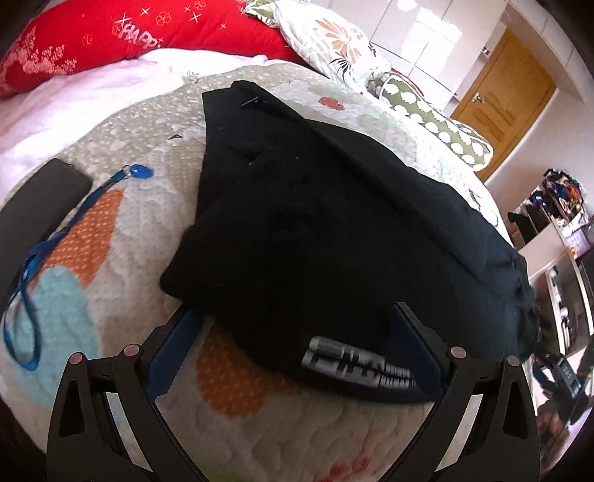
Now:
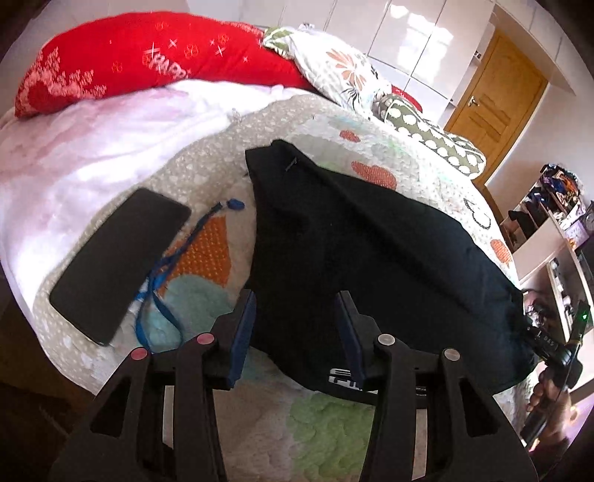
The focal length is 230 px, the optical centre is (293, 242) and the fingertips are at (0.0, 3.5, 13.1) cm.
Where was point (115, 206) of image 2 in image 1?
[24, 181]
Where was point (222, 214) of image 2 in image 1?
[123, 185]
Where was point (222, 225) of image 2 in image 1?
[117, 199]
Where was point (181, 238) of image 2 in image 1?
[70, 217]
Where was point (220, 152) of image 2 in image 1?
[155, 113]
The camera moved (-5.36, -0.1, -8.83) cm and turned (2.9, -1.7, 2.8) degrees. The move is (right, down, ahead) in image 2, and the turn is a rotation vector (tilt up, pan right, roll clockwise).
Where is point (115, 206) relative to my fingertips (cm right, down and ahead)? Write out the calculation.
Match in image 1: (24, 181)
Lens distortion: too large to triangulate
Estimated depth ≈ 18.4 cm
Right of the camera ≈ -18.6 cm
Down from the camera ≈ -3.8 cm
Offset = (right, down, depth) - fingertips = (-18.6, -3.8, 18.4) - (0.0, 3.5, 13.1) = (-18.6, -7.3, 5.3) cm
Between the fingers? no
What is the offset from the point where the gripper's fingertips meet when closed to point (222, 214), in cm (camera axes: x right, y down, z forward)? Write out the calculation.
Match in image 1: (123, 185)
Lens distortion: too large to triangulate
Estimated depth ≈ 22.8 cm
Right of the camera ≈ -7.4 cm
Down from the camera ≈ -2.9 cm
Offset = (right, down, depth) - fingertips = (-7.4, -2.9, 22.8) - (0.0, 3.5, 13.1) = (-7.4, -6.4, 9.7) cm
Between the fingers? no
